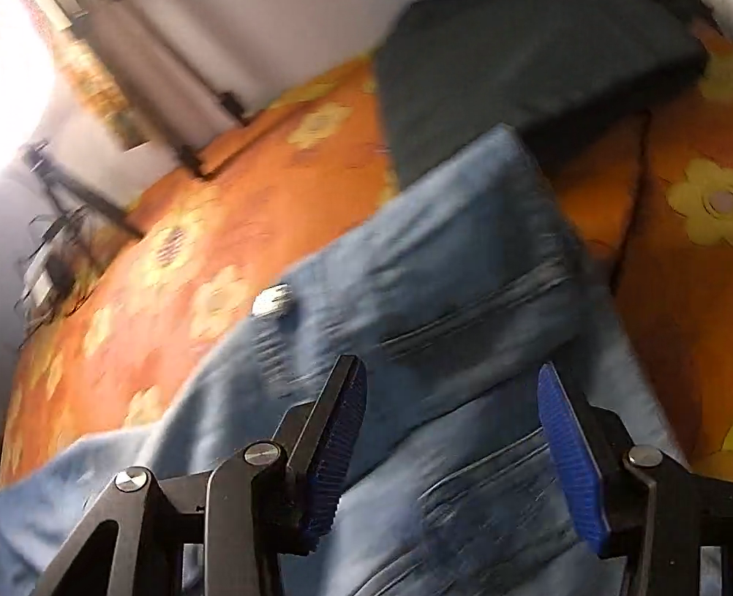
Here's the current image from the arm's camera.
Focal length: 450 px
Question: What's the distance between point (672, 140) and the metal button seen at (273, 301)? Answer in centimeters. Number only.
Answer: 24.9

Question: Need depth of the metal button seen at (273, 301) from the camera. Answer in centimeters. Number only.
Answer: 23.5

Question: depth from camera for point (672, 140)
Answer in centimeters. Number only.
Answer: 21.5

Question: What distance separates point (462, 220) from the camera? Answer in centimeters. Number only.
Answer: 19.0

